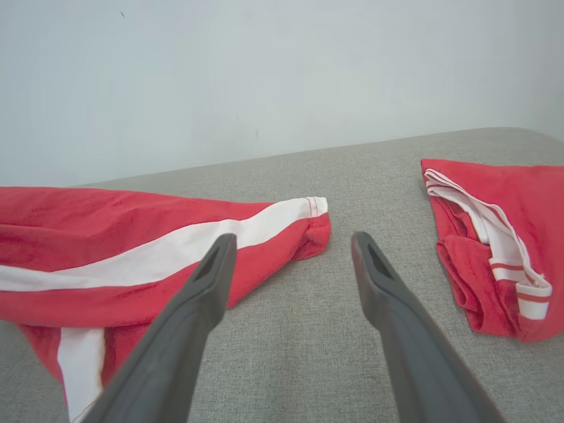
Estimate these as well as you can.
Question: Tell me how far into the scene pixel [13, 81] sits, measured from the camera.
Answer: about 623 millimetres

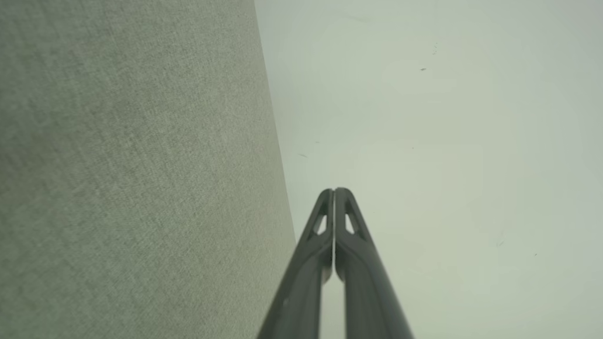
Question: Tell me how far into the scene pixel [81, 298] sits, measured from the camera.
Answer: about 142 millimetres

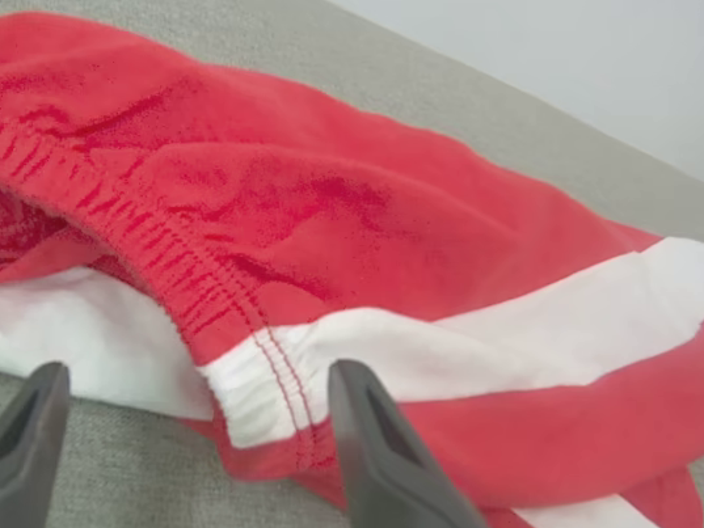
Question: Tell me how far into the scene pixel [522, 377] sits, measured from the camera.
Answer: about 190 millimetres

